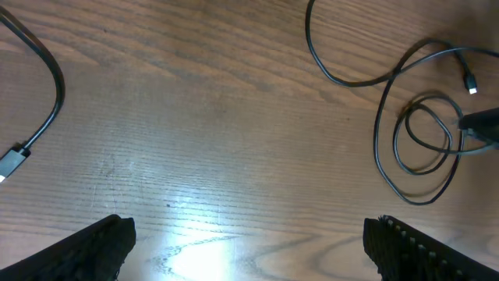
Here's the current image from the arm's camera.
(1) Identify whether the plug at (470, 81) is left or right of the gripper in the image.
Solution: right
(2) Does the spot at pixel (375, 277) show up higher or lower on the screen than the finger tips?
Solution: lower
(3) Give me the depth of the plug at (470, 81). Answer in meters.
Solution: 0.354 m
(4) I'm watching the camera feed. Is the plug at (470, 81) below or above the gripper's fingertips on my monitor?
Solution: above
